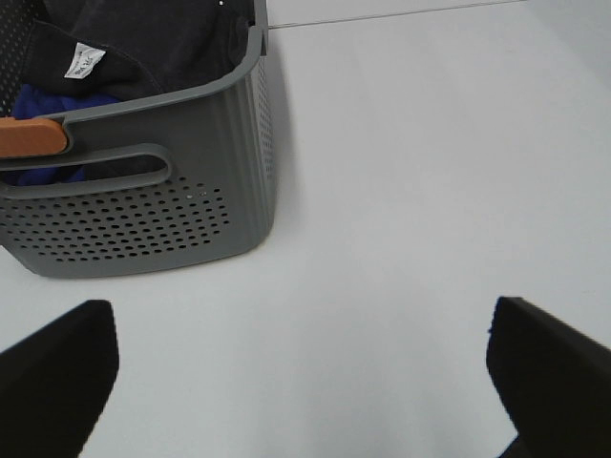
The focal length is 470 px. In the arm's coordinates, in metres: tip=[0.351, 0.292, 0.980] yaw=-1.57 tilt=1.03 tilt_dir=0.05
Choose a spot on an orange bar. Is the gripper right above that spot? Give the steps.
Orange bar: at (33, 138)
Going straight down, the gripper lands: below the image
Gap right in the image ≈ -0.162 m
Gap up in the image ≈ 0.155 m
Image right, in the arm's axes = (cos(yaw), sin(yaw)) = (cos(-1.57), sin(-1.57)) = (0.001, -1.000)
Image up, in the arm's axes = (-sin(yaw), cos(yaw)) = (1.000, 0.001)
Move = gap right × image right + gap up × image up = -0.162 × (0.001, -1.000) + 0.155 × (1.000, 0.001) = (0.155, 0.162) m
Goal = tip + move = (0.351, 0.292) + (0.155, 0.162) = (0.506, 0.454) m
Length of the move = √(0.155² + 0.162²) = 0.224 m
Lined up (within 0.02 m)? 0.224 ≥ 0.02, so no
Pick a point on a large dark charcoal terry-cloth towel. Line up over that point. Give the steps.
Large dark charcoal terry-cloth towel: at (153, 47)
Going straight down, the gripper lands: below the image
Gap right in the image ≈ -0.158 m
Gap up in the image ≈ 0.367 m
Image right, in the arm's axes = (cos(yaw), sin(yaw)) = (cos(-1.57), sin(-1.57)) = (0.001, -1.000)
Image up, in the arm's axes = (-sin(yaw), cos(yaw)) = (1.000, 0.001)
Move = gap right × image right + gap up × image up = -0.158 × (0.001, -1.000) + 0.367 × (1.000, 0.001) = (0.367, 0.158) m
Goal = tip + move = (0.351, 0.292) + (0.367, 0.158) = (0.718, 0.450) m
Length of the move = √(0.367² + 0.158²) = 0.400 m
Lined up before the move (within 0.02 m)? 0.400 ≥ 0.02, so no
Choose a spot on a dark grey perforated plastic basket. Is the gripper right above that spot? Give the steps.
Dark grey perforated plastic basket: at (142, 219)
Going straight down, the gripper lands: below the image
Gap right in the image ≈ -0.134 m
Gap up in the image ≈ 0.168 m
Image right, in the arm's axes = (cos(yaw), sin(yaw)) = (cos(-1.57), sin(-1.57)) = (0.001, -1.000)
Image up, in the arm's axes = (-sin(yaw), cos(yaw)) = (1.000, 0.001)
Move = gap right × image right + gap up × image up = -0.134 × (0.001, -1.000) + 0.168 × (1.000, 0.001) = (0.168, 0.134) m
Goal = tip + move = (0.351, 0.292) + (0.168, 0.134) = (0.519, 0.426) m
Length of the move = √(0.168² + 0.134²) = 0.215 m
Lined up (within 0.02 m)? 0.215 ≥ 0.02, so no
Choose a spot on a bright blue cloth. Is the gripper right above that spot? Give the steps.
Bright blue cloth: at (39, 106)
Going straight down, the gripper lands: below the image
Gap right in the image ≈ -0.264 m
Gap up in the image ≈ 0.309 m
Image right, in the arm's axes = (cos(yaw), sin(yaw)) = (cos(-1.57), sin(-1.57)) = (0.001, -1.000)
Image up, in the arm's axes = (-sin(yaw), cos(yaw)) = (1.000, 0.001)
Move = gap right × image right + gap up × image up = -0.264 × (0.001, -1.000) + 0.309 × (1.000, 0.001) = (0.309, 0.264) m
Goal = tip + move = (0.351, 0.292) + (0.309, 0.264) = (0.660, 0.556) m
Length of the move = √(0.309² + 0.264²) = 0.406 m
Lined up (within 0.02 m)? 0.406 ≥ 0.02, so no
